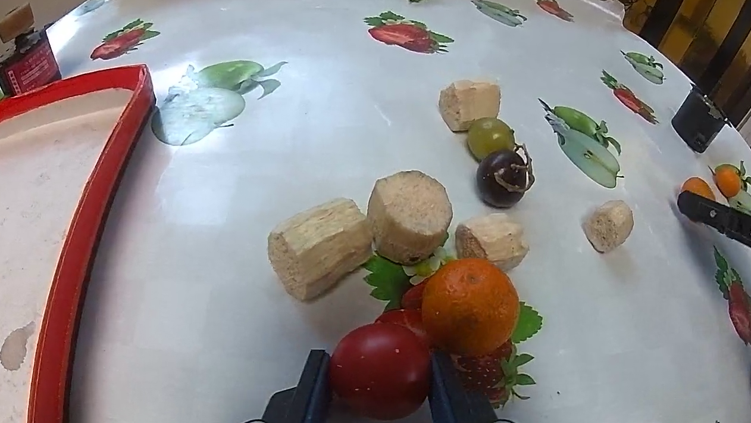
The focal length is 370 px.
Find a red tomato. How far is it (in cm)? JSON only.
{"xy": [382, 378], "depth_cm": 10.4}
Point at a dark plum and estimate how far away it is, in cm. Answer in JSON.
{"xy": [502, 178], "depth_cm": 15.9}
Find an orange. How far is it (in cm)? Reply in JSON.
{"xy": [469, 306], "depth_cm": 11.9}
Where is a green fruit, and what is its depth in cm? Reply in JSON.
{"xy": [490, 136], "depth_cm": 17.9}
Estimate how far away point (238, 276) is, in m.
0.14
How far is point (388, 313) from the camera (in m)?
0.14
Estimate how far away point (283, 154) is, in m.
0.18
